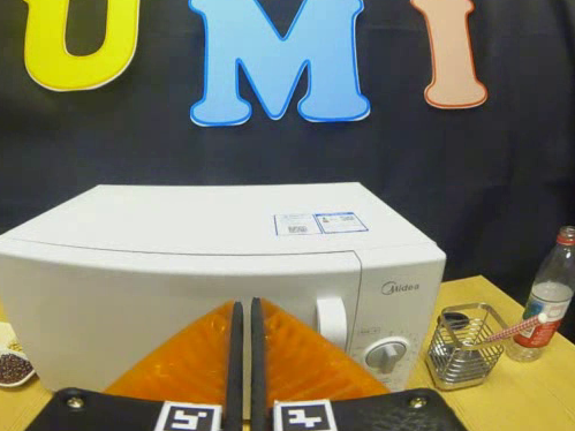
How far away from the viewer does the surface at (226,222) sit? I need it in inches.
Approx. 13.7 in

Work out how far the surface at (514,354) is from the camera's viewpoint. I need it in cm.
Approx. 40.5 cm

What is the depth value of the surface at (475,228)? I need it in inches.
Approx. 28.6 in

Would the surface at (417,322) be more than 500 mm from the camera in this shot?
Nope

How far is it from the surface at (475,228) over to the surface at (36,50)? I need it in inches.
Approx. 39.3 in

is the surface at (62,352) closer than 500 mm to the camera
Yep

